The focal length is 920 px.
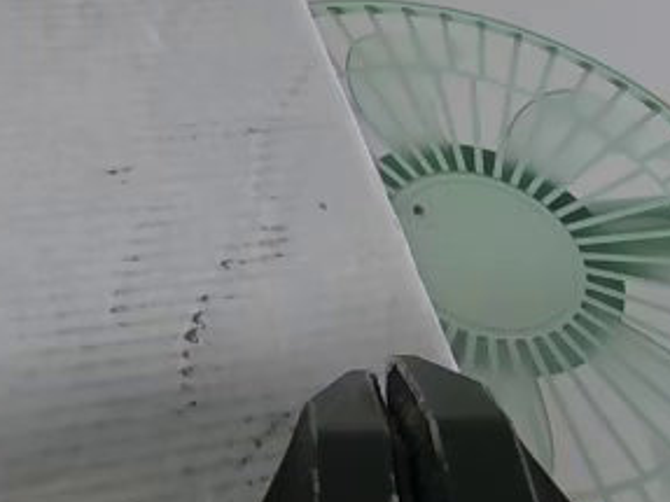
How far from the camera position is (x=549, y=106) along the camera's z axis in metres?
0.162

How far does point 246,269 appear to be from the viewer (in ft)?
0.374

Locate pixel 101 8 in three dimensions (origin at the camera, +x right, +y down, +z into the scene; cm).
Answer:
(-3.4, -3.6, 13.7)

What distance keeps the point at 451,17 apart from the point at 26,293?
9.7 centimetres

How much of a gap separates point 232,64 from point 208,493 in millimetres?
66

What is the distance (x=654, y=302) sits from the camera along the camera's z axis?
5.50 inches

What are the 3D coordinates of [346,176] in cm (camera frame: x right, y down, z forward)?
(0.2, -1.0, 12.7)

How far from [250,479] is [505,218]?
0.064 m

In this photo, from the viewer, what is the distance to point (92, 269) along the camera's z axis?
0.361 feet

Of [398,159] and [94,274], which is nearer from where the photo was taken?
[94,274]

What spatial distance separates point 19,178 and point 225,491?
49mm

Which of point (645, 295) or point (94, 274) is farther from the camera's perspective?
point (645, 295)

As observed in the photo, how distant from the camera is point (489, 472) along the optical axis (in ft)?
0.240

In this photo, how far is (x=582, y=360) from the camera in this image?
0.128 metres

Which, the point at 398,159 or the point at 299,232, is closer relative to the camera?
the point at 299,232

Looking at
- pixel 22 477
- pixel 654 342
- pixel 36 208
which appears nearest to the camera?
pixel 22 477

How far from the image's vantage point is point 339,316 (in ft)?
0.369

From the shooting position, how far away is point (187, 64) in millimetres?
134

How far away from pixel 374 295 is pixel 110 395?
35 millimetres

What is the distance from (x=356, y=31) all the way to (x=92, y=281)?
73mm

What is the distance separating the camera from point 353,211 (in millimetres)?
124

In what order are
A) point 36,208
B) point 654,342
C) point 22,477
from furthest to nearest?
point 654,342 → point 36,208 → point 22,477

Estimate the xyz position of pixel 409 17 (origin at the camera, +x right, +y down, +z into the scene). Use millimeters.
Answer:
(13, -41, 167)
